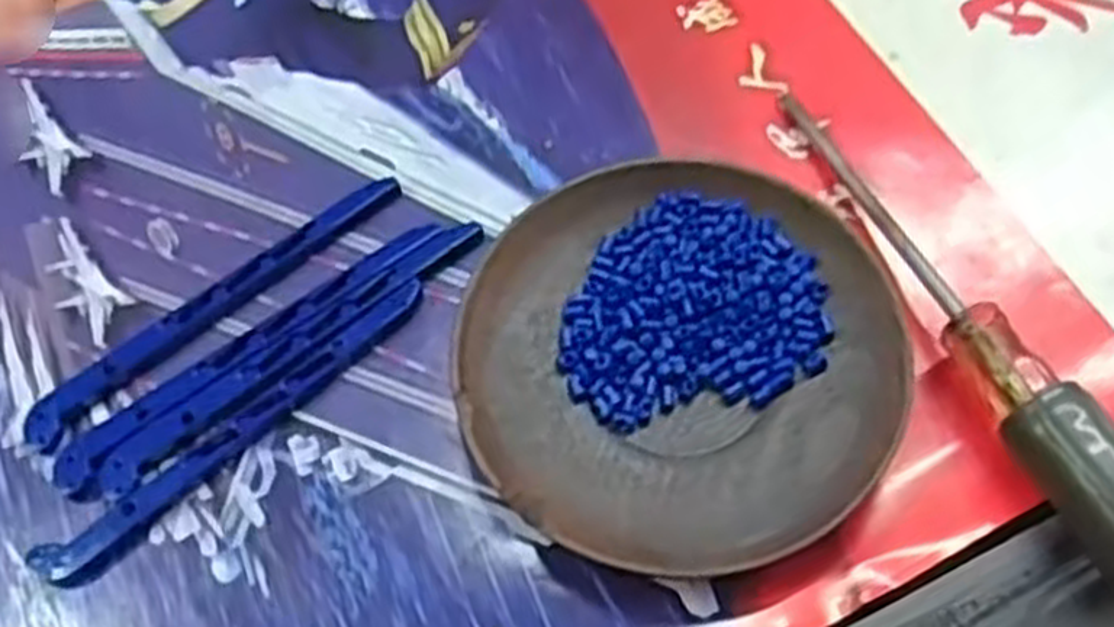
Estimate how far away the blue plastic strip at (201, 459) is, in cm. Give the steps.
Edges: (36, 574), (418, 305)
True size ≈ 12.4 cm
Size in pixels = sqrt((418 - 36)^2 + (574 - 305)^2) = 467 px
Focal length ≈ 1120 px
Distance = focal length * true size / size in pixels = 1120 * 12.4 / 467 = 29.7 cm
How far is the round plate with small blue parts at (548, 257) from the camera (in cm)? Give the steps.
Edges: (452, 365), (914, 368)
True size ≈ 12.1 cm
Size in pixels = sqrt((914 - 452)^2 + (368 - 365)^2) = 462 px
Distance = focal length * true size / size in pixels = 1120 * 12.1 / 462 = 29.3 cm
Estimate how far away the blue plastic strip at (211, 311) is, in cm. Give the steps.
Edges: (24, 443), (378, 180)
True size ≈ 12.4 cm
Size in pixels = sqrt((378 - 24)^2 + (443 - 180)^2) = 441 px
Distance = focal length * true size / size in pixels = 1120 * 12.4 / 441 = 31.5 cm
